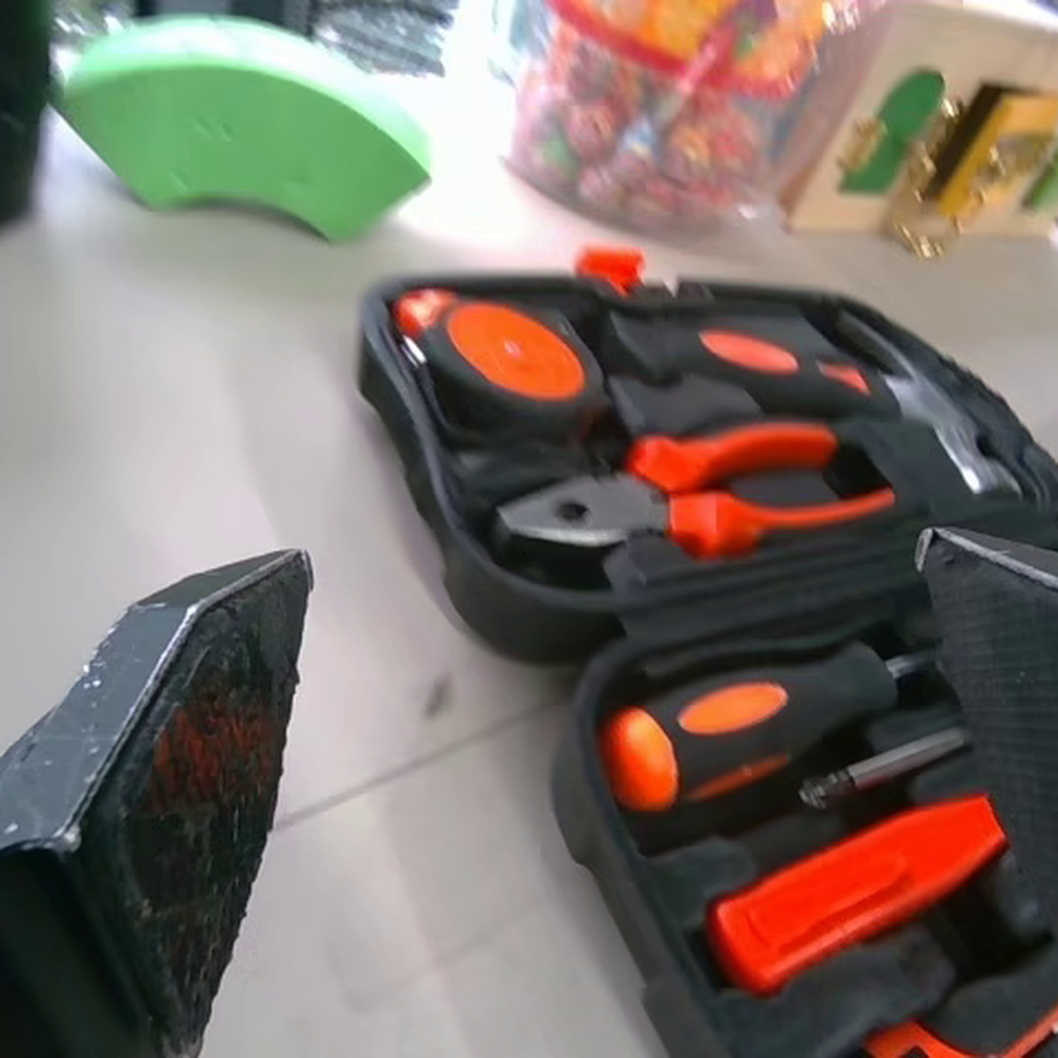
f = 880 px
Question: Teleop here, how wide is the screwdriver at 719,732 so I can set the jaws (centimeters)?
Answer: 2 cm

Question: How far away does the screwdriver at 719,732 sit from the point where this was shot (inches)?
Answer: 8 in

